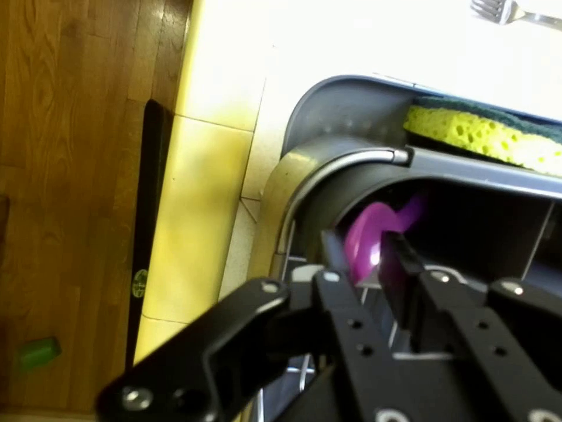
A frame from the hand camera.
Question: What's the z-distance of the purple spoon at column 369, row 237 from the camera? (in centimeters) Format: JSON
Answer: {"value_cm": 18.6}

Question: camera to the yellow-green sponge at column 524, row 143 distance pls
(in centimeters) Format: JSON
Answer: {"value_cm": 21.0}

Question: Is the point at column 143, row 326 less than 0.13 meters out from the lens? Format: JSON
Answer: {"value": false}

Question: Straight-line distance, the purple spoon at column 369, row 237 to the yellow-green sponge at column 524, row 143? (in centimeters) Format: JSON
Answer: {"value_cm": 9.5}

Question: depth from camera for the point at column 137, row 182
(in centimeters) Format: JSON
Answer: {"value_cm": 117.0}

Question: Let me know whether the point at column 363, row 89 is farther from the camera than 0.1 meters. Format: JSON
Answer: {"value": true}

